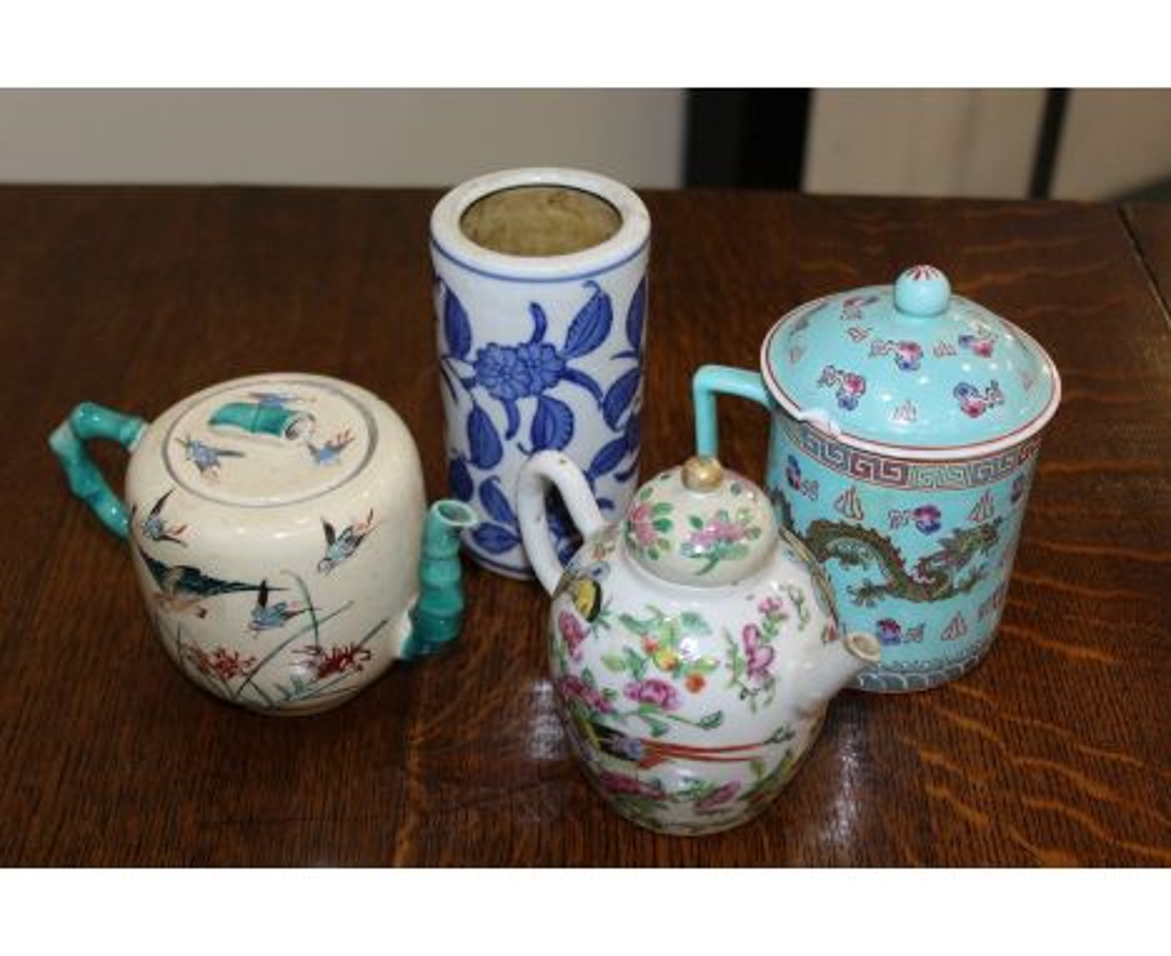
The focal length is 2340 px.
Query: how wide would u say the small blue and white vase @ (536, 344) is
a: 6.9 cm
b: 1.5 cm
c: 3.2 cm
Result: a: 6.9 cm
Query: How wide do my fingers need to spread to hold the turquoise lidded jar @ (904, 461)?
a: 19.7 cm
b: 11.3 cm
Result: b: 11.3 cm
Query: depth of the jar lid @ (909, 371)
a: 588.2 cm
b: 149.4 cm
c: 75.3 cm
d: 296.4 cm
Result: c: 75.3 cm
